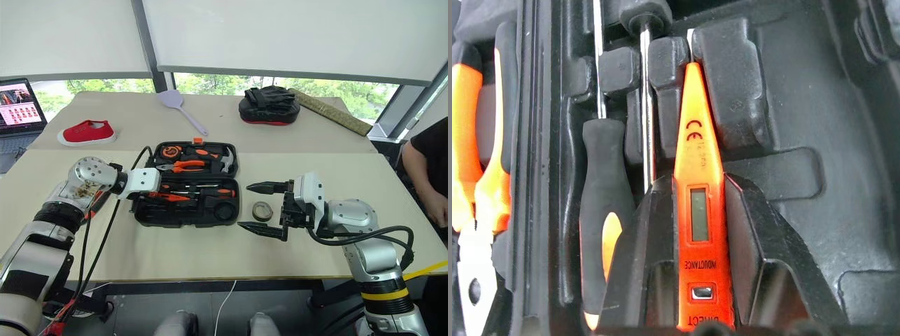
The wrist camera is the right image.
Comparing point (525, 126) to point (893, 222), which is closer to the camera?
point (893, 222)

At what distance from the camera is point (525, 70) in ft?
0.401

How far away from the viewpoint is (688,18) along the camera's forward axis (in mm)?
126

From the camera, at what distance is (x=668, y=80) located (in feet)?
0.352

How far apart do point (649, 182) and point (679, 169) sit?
17mm

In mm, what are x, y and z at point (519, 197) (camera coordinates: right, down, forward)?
(-64, 12, 113)

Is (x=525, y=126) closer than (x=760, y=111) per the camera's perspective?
No

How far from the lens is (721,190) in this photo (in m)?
0.091

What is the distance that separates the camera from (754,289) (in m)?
0.064

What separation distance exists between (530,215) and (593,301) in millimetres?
42

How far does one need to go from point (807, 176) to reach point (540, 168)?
0.104 metres

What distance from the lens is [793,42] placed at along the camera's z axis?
0.361ft

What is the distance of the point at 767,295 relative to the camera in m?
0.063

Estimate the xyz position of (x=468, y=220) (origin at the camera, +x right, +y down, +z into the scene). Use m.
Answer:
(-0.093, 0.023, 0.123)

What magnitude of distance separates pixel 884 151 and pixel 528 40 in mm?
151

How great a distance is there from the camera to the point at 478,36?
14.3cm

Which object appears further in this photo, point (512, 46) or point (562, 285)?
point (512, 46)

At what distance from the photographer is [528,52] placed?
12.3 centimetres

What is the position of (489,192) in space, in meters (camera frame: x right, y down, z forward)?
(-0.081, 0.010, 0.119)

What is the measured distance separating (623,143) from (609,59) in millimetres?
37

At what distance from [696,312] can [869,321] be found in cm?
5.8
